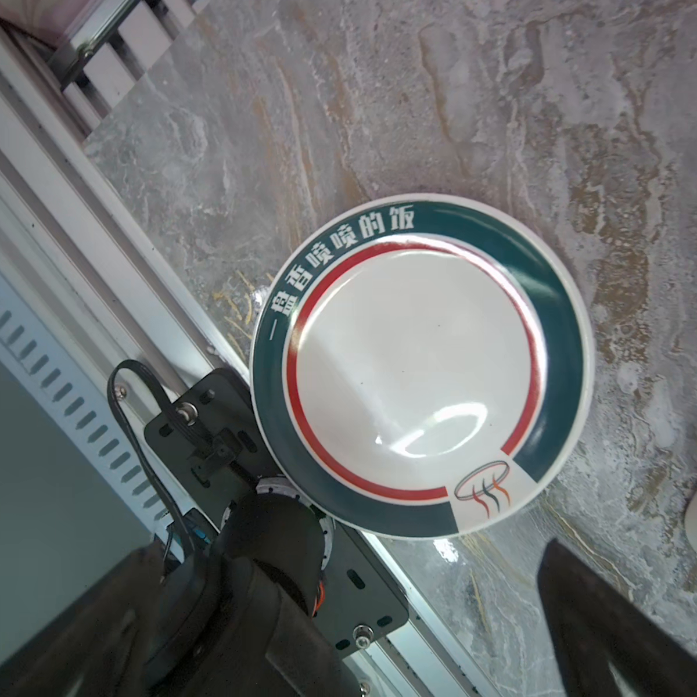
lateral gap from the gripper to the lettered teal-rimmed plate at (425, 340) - right by 4.4 centimetres
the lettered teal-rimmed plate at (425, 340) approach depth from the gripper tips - 13.0 centimetres
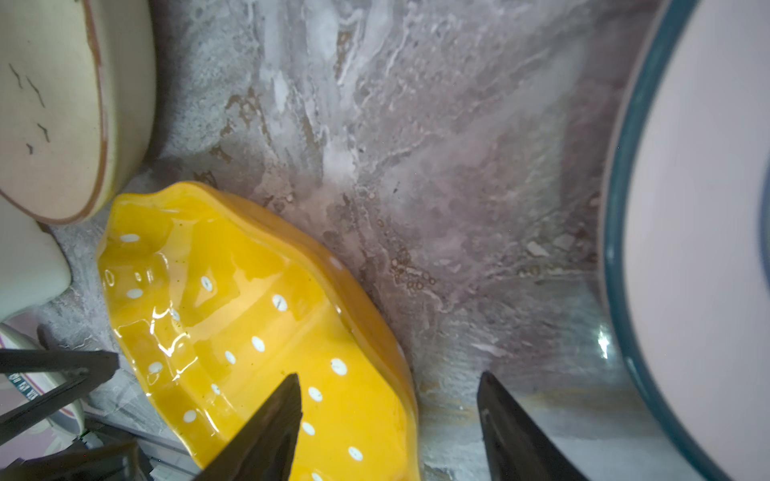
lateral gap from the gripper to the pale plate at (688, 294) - right by 7.3 centimetres
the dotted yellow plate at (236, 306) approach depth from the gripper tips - 4.6 centimetres
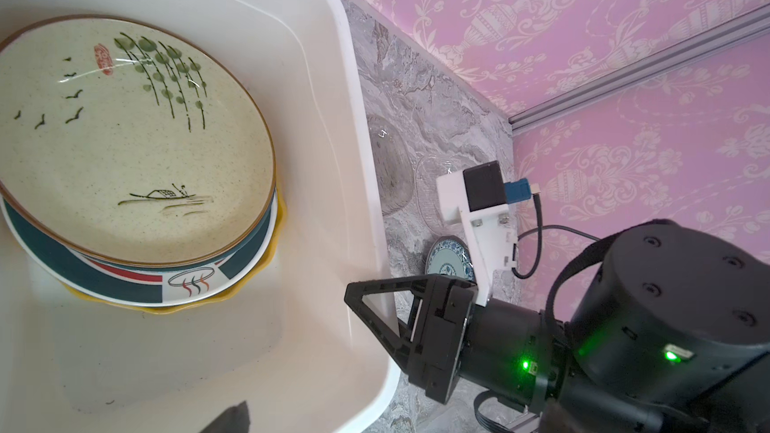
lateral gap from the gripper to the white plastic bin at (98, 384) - left by 24.5 centimetres
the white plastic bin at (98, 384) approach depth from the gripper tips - 11.9 centimetres
